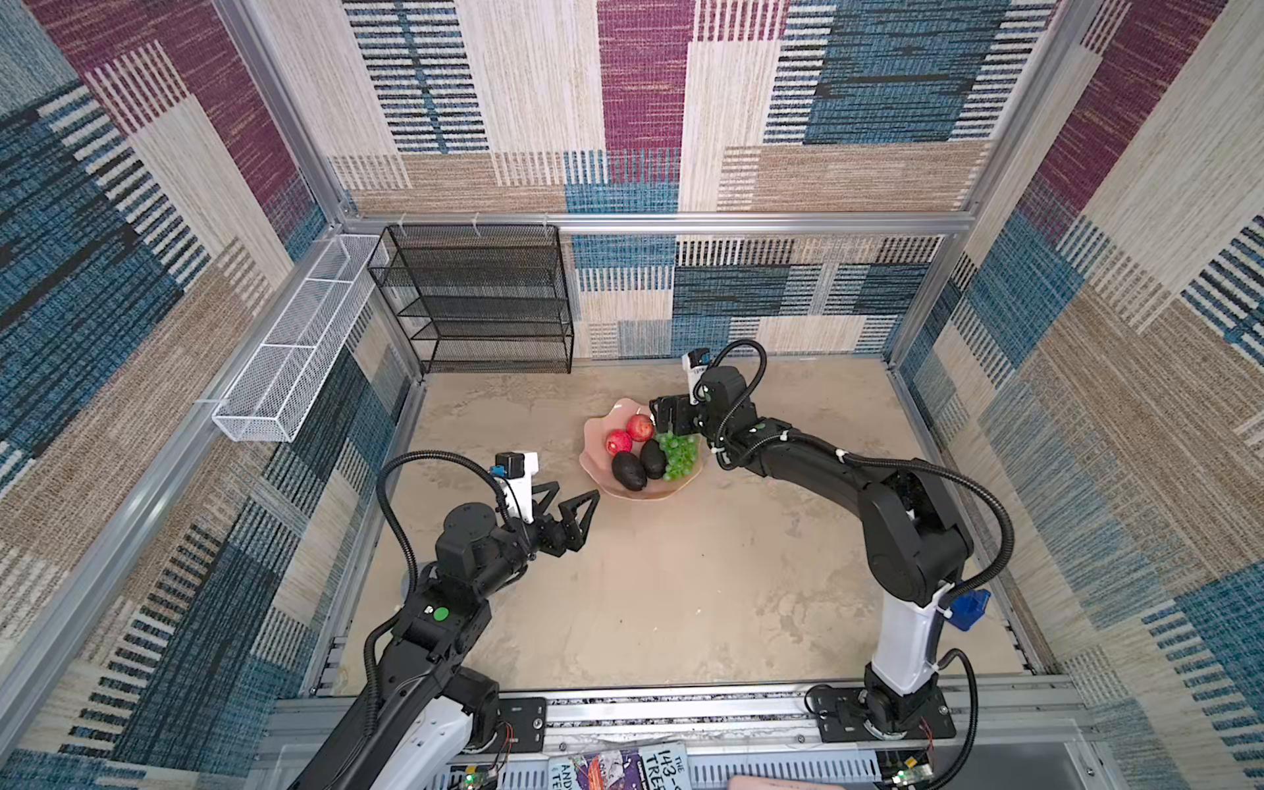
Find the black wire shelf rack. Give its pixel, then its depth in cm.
(463, 299), 112.4 cm
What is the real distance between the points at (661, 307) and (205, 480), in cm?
86.9
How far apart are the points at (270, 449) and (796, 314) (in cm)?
107.0
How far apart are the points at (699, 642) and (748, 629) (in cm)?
8.8
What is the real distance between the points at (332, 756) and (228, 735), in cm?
40.0
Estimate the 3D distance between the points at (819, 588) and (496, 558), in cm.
58.8
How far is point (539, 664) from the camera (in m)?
0.808
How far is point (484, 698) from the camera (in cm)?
66.0
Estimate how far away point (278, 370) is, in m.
0.749
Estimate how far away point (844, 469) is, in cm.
58.0
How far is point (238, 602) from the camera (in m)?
0.714
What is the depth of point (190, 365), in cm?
64.1
